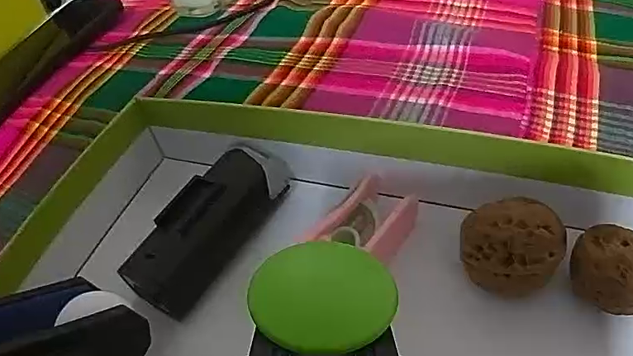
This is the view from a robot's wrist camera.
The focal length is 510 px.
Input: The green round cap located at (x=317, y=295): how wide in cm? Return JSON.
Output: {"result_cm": 3.3}
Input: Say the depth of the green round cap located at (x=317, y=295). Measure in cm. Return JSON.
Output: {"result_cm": 11.0}
